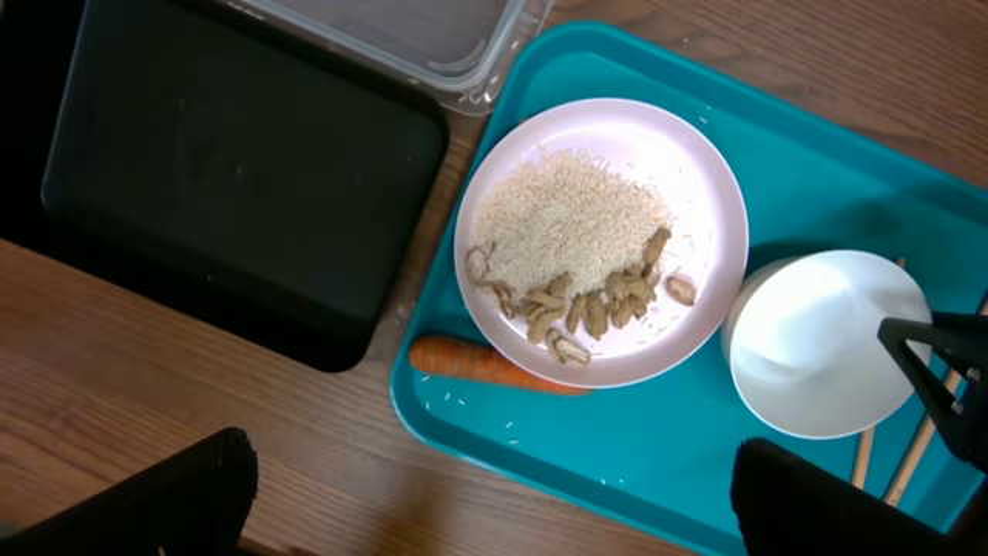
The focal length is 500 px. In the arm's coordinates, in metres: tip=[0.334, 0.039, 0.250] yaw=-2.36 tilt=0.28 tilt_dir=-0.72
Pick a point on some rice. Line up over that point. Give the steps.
Rice: pixel (571, 218)
Where the gripper would land: (502, 266)
Offset right in the image ≈ 0.045 m
Offset up in the image ≈ 0.031 m
Image right, in the arm's axes = (cos(yaw), sin(yaw)) = (cos(-2.36), sin(-2.36)) = (-0.710, -0.704)
Image up, in the arm's axes = (-sin(yaw), cos(yaw)) = (0.704, -0.710)
Move = offset right * image right + offset up * image up = 0.045 * (-0.710, -0.704) + 0.031 * (0.704, -0.710) = (-0.010, -0.054) m
Target = tip + move = (0.334, 0.039) + (-0.010, -0.054) = (0.324, -0.015) m
Length of the move = sqrt((-0.010)^2 + (-0.054)^2) = 0.055 m
Lined up already (within 0.02 m)? 0.055 >= 0.02, so no
